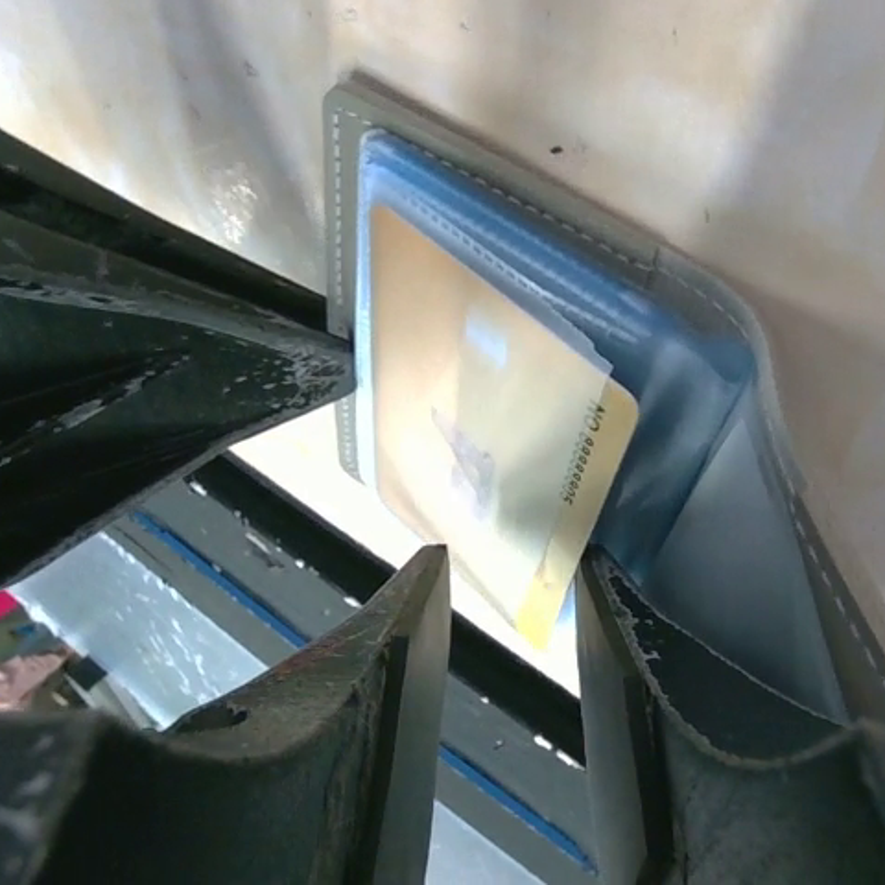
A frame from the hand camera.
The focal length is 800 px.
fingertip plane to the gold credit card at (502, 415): 0.010 metres
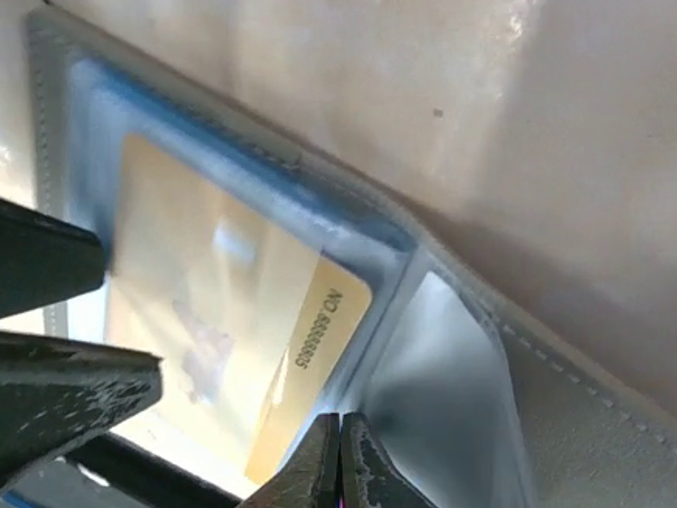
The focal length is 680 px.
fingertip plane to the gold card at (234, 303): 0.013 metres
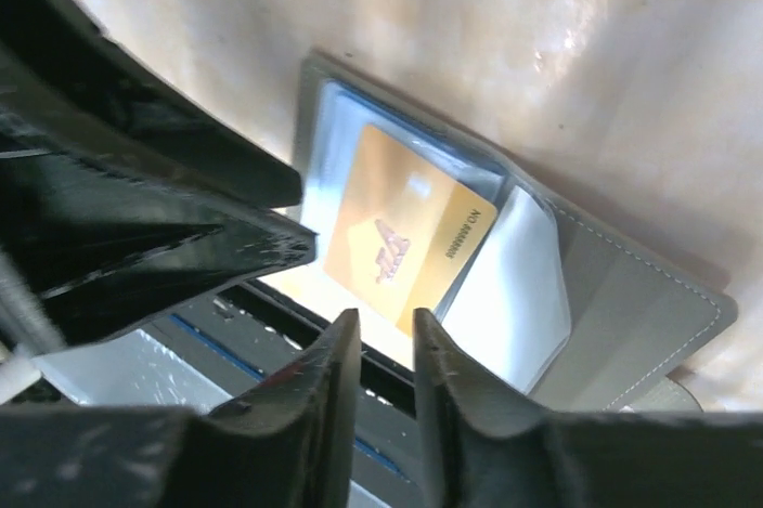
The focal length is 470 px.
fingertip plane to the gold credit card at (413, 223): 0.039 metres
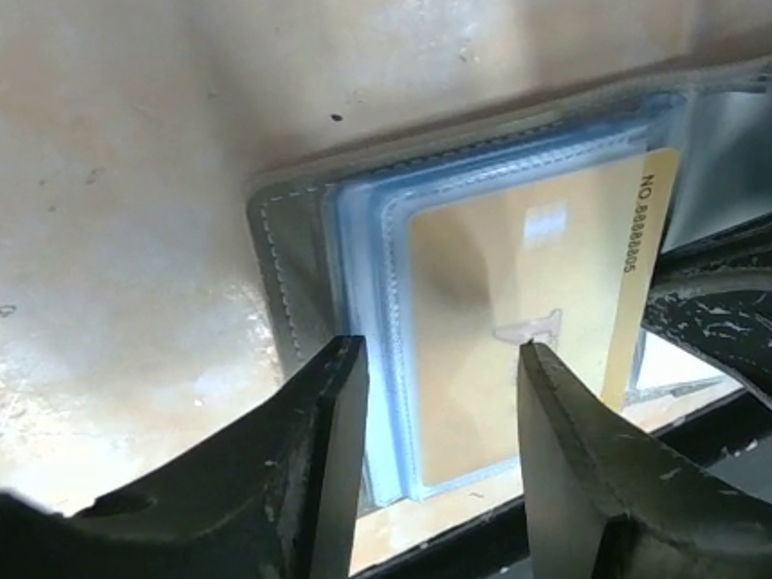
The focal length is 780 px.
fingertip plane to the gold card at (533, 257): 0.016 metres
